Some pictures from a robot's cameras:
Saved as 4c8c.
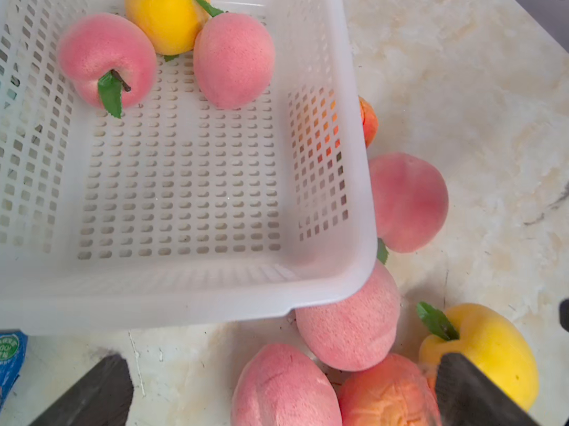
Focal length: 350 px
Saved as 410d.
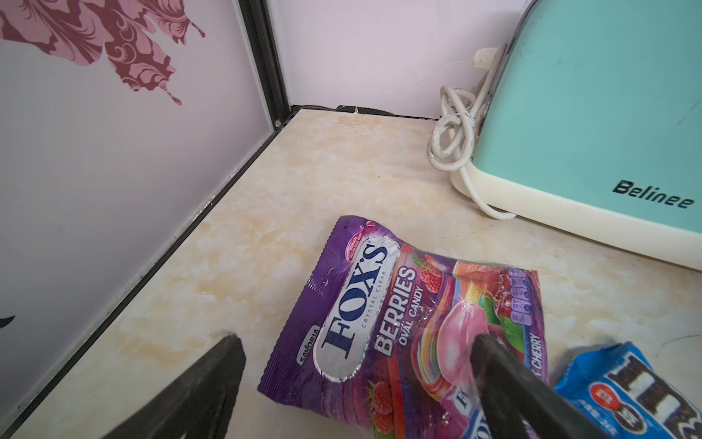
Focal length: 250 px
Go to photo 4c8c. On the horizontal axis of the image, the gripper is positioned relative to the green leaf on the left.
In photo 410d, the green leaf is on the right.
